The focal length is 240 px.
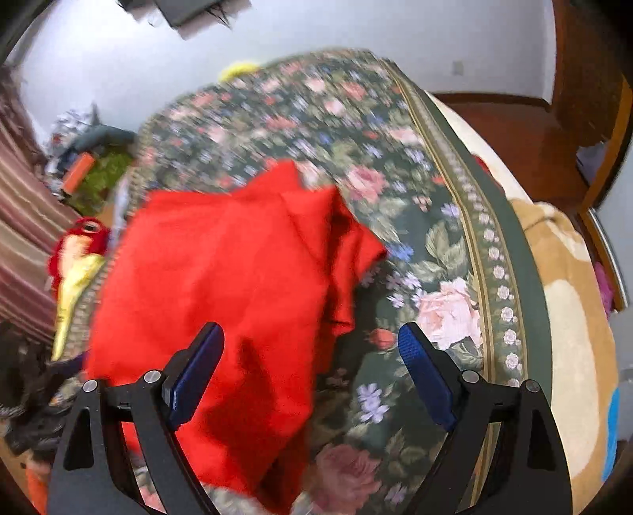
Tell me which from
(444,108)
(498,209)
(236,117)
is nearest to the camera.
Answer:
(498,209)

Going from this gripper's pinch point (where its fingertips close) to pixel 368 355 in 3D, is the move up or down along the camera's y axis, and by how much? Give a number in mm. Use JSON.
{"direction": "down", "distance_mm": 34}

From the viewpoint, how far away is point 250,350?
132 mm

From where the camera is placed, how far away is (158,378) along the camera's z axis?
0.065 m

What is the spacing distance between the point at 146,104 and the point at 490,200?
5.802ft

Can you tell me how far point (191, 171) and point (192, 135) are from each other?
0.297 feet

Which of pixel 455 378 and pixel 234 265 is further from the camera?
pixel 234 265

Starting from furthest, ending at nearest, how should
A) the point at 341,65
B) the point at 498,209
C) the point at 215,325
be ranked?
the point at 341,65, the point at 498,209, the point at 215,325

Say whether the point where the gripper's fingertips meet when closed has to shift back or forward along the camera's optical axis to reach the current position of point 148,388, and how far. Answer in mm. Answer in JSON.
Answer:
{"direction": "back", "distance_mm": 70}

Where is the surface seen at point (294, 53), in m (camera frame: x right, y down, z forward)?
(-0.076, -1.102, 0.940)

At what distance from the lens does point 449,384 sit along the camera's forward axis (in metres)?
0.064

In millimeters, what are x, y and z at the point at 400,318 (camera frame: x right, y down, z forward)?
(73, 45, 181)

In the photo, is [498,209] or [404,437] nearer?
[404,437]

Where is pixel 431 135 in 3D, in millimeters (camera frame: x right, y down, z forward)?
(185, -191, 299)

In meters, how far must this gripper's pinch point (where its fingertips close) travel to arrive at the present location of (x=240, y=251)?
0.072

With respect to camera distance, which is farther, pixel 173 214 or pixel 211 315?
pixel 173 214

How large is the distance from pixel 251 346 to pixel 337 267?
73 millimetres

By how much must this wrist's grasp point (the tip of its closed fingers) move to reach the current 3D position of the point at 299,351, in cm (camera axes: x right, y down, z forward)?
(-0.7, 1.4, 0.1)

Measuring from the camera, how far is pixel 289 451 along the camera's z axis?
4.69 inches

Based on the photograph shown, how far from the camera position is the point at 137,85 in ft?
2.989

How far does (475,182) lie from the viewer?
0.705 feet

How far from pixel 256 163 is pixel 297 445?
0.966 feet

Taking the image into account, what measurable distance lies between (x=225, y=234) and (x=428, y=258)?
168 mm

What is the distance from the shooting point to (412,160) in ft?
0.897

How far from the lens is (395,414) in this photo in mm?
137

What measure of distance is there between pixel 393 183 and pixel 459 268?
119 mm

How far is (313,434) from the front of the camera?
13.4cm
